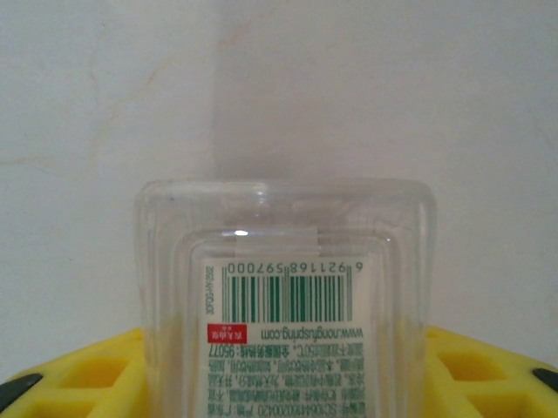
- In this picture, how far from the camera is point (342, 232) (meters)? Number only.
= 0.11
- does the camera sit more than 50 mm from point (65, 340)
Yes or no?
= Yes
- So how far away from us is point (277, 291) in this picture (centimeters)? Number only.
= 6
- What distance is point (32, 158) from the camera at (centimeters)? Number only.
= 10
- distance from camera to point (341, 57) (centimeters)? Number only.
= 11
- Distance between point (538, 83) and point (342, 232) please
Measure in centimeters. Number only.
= 9
